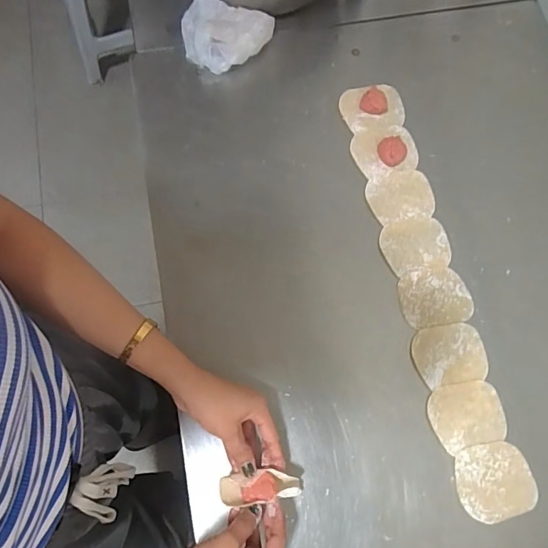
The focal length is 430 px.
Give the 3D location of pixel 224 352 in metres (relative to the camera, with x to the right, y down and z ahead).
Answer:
(-0.058, 0.092, 0.497)

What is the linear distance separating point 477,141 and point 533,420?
1.192 feet

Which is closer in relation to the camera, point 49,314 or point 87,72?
point 49,314

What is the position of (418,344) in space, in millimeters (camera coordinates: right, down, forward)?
(170, 84, 518)

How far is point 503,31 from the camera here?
67.0 centimetres

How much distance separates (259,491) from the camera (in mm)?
412

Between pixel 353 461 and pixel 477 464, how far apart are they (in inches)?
5.32

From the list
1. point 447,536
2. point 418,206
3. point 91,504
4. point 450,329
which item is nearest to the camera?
point 91,504

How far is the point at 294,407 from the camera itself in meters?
0.481

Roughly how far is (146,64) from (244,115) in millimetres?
167

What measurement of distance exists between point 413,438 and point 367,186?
0.313 metres

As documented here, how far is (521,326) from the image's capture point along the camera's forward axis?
533mm

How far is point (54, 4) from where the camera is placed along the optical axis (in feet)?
5.443

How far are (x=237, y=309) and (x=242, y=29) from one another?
38.1 centimetres

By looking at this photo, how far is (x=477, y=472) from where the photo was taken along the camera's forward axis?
472 millimetres

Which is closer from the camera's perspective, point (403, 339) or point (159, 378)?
point (159, 378)

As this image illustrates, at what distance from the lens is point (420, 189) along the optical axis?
584 mm

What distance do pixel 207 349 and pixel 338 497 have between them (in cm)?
21.6

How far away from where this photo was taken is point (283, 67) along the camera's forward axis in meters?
0.644

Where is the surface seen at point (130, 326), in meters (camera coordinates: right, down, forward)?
(-0.133, 0.049, 0.393)

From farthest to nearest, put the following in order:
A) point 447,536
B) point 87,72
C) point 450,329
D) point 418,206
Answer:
point 87,72, point 418,206, point 450,329, point 447,536

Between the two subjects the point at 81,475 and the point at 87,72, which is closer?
the point at 81,475

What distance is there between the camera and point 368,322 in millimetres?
527
